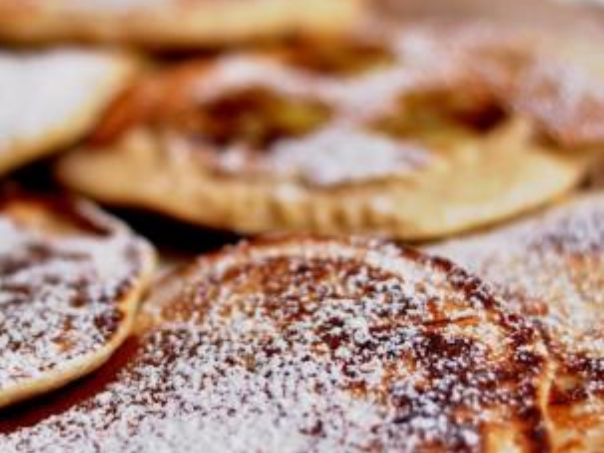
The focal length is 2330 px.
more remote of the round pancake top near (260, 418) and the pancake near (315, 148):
pancake
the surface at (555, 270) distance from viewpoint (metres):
0.40
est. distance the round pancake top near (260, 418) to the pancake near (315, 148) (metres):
0.08
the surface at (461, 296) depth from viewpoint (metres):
0.39
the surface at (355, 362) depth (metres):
0.37
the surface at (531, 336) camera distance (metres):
0.38
